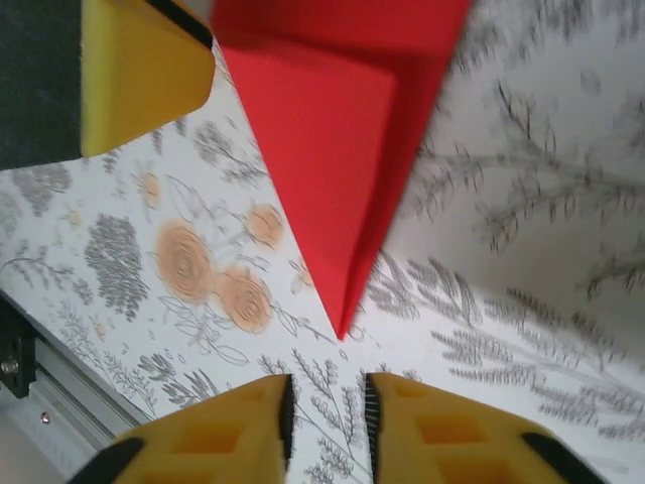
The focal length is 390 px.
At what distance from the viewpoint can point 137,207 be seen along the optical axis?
8.09 inches

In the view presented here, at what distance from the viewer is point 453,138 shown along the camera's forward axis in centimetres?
12.0

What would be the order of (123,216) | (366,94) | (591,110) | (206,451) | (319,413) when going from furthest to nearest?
(123,216), (319,413), (366,94), (591,110), (206,451)

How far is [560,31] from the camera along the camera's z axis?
3.99 inches

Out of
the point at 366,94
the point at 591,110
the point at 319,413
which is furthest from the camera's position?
the point at 319,413

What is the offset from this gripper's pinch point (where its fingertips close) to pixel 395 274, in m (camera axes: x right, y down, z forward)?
(0.023, -0.024, 0.045)

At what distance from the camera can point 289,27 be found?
138mm

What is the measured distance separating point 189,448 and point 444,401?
1.85 inches

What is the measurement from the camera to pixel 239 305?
0.181 meters

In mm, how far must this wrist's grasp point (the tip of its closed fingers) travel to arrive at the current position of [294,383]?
85

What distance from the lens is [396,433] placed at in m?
0.068

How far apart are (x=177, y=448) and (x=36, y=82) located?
0.075 m

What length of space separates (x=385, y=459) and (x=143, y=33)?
102 mm

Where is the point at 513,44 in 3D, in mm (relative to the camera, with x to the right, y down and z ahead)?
(52, -54, 107)

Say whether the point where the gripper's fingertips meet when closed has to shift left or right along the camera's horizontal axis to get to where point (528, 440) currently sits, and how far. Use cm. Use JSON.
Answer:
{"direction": "right", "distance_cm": 3.1}

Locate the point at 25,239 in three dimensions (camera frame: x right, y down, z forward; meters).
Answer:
(-0.216, -0.002, 0.280)

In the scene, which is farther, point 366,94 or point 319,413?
point 319,413

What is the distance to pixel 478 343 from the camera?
12.8cm

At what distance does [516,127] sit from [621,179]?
0.097ft

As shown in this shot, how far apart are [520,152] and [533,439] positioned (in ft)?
0.258

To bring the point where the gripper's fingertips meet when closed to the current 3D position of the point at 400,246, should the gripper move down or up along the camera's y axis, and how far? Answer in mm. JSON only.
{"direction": "up", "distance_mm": 34}

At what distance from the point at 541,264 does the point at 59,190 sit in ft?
0.869

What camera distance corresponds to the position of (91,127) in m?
0.086

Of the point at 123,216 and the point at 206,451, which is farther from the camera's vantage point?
the point at 123,216

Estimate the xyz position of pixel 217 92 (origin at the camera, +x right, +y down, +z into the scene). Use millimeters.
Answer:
(-45, -62, 163)

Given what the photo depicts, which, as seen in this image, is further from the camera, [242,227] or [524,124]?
[242,227]

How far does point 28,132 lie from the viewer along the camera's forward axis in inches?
3.25
